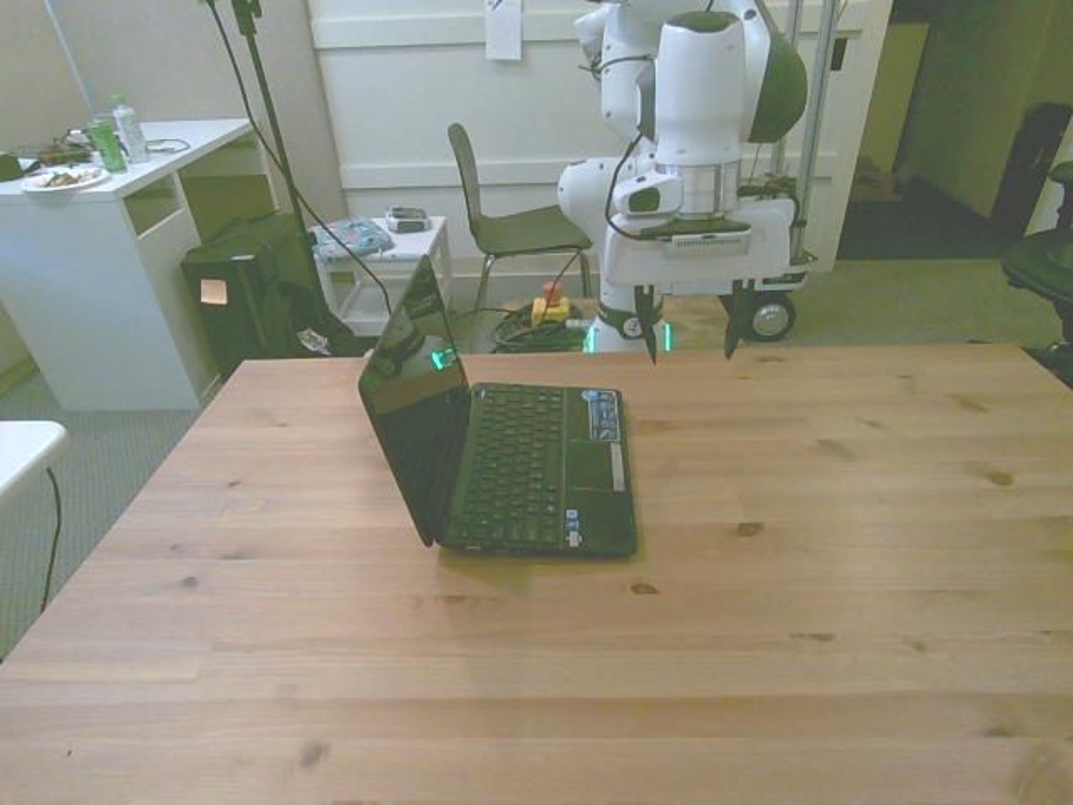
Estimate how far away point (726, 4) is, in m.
0.750
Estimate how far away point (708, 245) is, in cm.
68.8
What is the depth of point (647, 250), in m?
0.692
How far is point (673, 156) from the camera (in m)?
0.637
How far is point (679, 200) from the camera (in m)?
0.645
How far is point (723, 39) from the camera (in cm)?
58.3
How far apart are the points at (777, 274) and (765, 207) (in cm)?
7.3
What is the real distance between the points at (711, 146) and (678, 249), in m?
0.108
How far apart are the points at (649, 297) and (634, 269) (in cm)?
4.0
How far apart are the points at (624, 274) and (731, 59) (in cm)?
22.1
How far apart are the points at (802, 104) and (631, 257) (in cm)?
24.0
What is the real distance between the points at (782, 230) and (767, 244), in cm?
1.9
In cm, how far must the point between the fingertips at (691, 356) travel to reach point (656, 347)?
4.7
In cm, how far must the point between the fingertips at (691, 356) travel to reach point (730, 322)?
5.9
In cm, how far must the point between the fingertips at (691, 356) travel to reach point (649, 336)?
6.1
